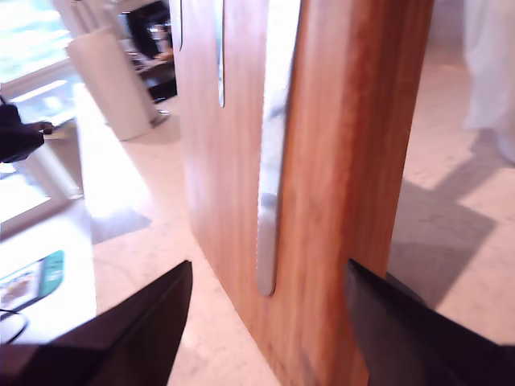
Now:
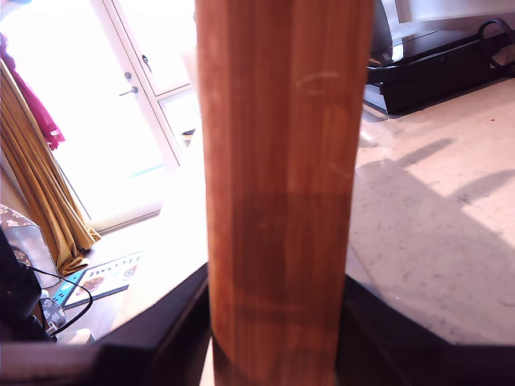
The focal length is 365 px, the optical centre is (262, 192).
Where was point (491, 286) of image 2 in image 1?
[406, 214]
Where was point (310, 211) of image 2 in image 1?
[389, 159]
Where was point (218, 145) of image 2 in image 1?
[354, 127]
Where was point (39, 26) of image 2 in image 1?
out of view
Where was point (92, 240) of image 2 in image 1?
out of view
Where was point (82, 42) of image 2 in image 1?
out of view
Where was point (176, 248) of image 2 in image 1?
[130, 241]
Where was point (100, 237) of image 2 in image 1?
out of view
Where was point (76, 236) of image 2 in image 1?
out of view
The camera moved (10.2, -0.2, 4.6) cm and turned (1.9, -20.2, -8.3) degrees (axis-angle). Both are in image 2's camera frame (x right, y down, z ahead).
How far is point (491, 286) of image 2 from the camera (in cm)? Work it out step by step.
In image 1: (406, 214)
Lens distortion: small
With the camera's turn undone = (406, 214) rotated by (-1.9, 20.2, 8.3) degrees = (581, 270)
Disparity in x = 581 - 491 = 90 px
Pixels from centre = 581 - 262 = 319 px
Depth = (focal length · move right - pixels from centre · move ahead) / disparity = (365 · 10.2 - 319 · 4.6) / 90 = (3723 - 1467.4) / 90 = 2255.6 / 90 = 25.1 cm
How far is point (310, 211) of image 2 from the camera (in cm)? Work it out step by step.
In image 1: (389, 159)
Lens distortion: small
With the camera's turn undone = (389, 159) rotated by (-1.9, 20.2, 8.3) degrees = (564, 199)
Disparity in x = 564 - 310 = 254 px
Pixels from centre = 564 - 262 = 302 px
Depth = (focal length · move right - pixels from centre · move ahead) / disparity = (365 · 10.2 - 302 · 4.6) / 254 = (3723 - 1389.2) / 254 = 2333.8 / 254 = 9.2 cm
